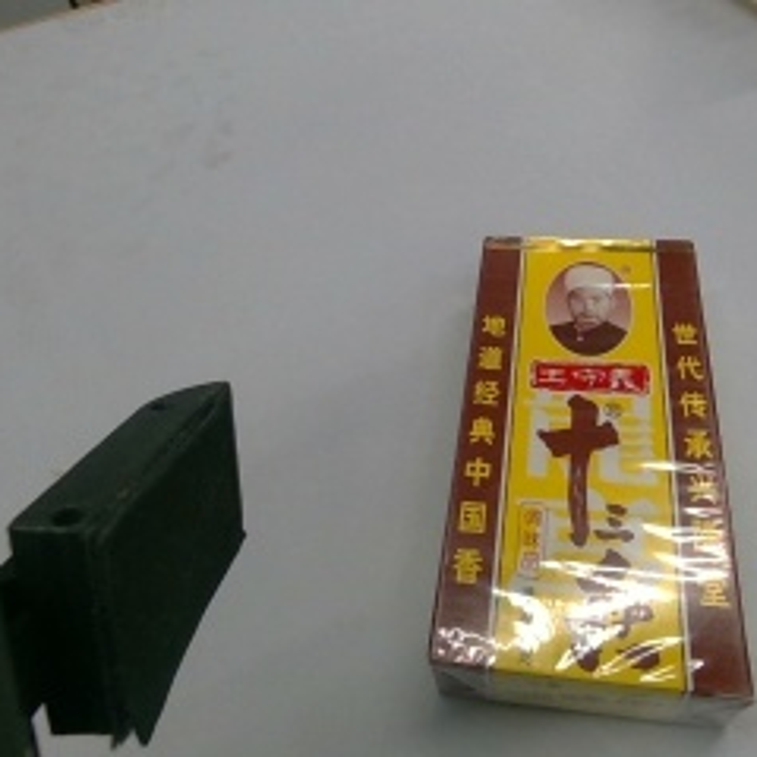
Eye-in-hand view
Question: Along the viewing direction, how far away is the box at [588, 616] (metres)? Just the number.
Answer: 0.131

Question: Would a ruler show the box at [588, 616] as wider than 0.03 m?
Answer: Yes.

